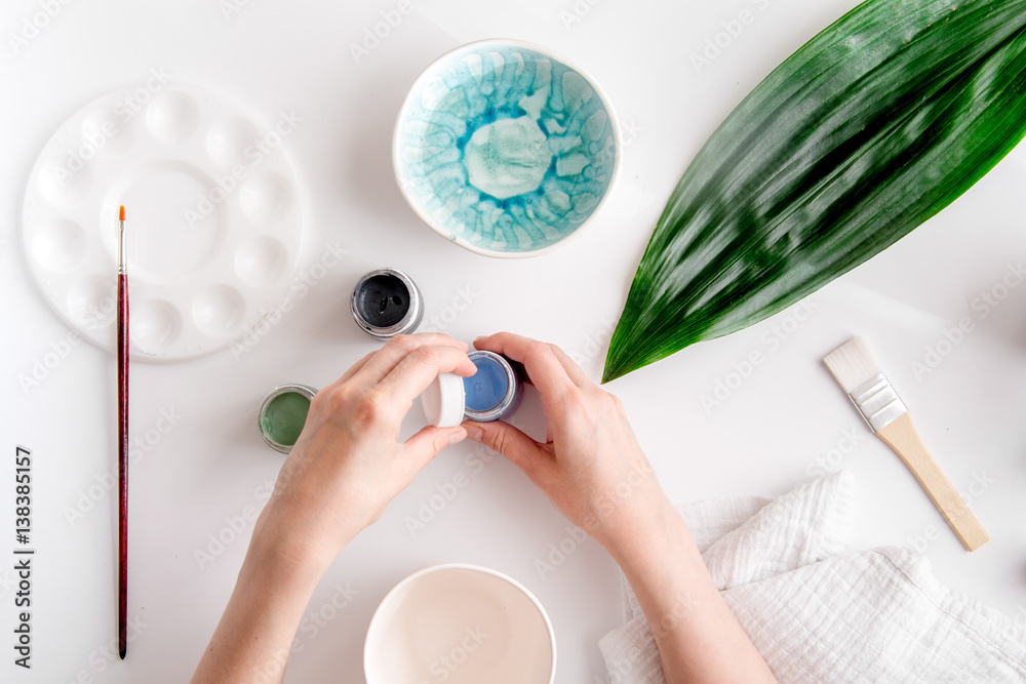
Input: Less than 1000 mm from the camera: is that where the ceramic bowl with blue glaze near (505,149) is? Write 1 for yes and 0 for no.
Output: 1
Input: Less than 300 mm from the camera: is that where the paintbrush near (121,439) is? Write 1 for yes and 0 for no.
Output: 0
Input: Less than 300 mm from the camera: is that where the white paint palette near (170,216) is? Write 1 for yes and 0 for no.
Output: 0
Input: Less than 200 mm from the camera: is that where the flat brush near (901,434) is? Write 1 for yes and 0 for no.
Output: 0
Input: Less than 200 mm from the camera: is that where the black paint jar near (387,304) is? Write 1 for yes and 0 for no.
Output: 0
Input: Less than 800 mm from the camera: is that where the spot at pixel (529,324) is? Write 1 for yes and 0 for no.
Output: 1
